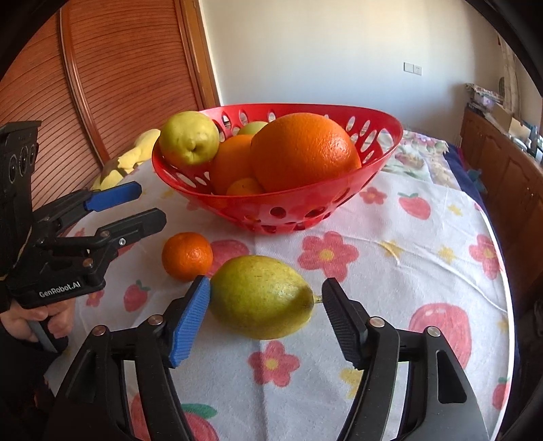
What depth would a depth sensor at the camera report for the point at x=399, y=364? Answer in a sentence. It's about 0.103 metres away.
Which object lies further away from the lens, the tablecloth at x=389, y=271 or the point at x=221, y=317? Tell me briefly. The tablecloth at x=389, y=271.
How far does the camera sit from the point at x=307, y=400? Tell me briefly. Roughly 0.100 metres.
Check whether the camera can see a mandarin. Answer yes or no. yes
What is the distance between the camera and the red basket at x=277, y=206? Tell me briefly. Estimated at 0.124 metres.
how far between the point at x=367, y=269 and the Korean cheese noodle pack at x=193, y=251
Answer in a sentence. I can't tell, because I don't see any Korean cheese noodle pack.
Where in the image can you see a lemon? x=260, y=301
